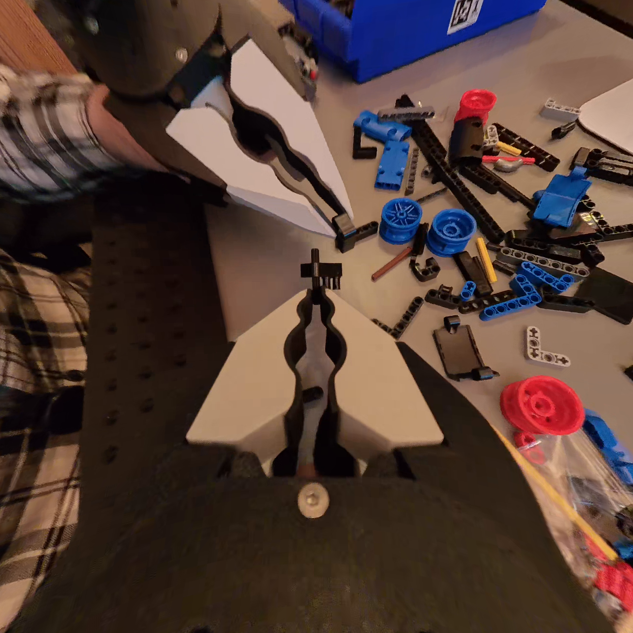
- From the camera, how far is point <407, 497>? Reply in plain English.
- Approximately 5.0 centimeters.
- camera-to-point <283, 101> minus camera-to-point <235, 347>? Reply in plain English.
- Estimated 4.8 centimeters.
- How far from the camera would you say point <294, 304> is? Reply in plain English.
- 11.5 centimeters, roughly.
- Looking from the camera, how much further away is point <166, 339> than point <330, 166>? Reply in plain English.
- Close to 3.7 centimeters.
